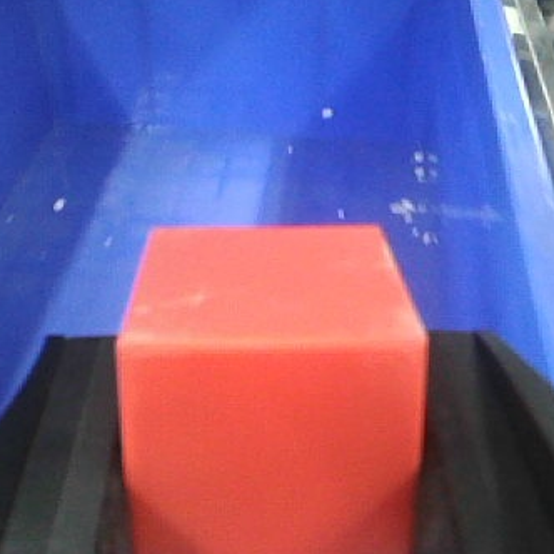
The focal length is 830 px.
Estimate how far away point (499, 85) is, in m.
0.41
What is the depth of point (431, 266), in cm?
55.1
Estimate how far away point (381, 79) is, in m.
0.64
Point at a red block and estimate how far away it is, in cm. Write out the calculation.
Position in the image: (272, 394)
Edges: (119, 407), (426, 407)
Span in pixels = 426 - 119 = 307 px
Physical span ≈ 3.4 cm
Depth = focal length · physical span / span in pixels = 830 · 3.4 / 307 = 9.2 cm
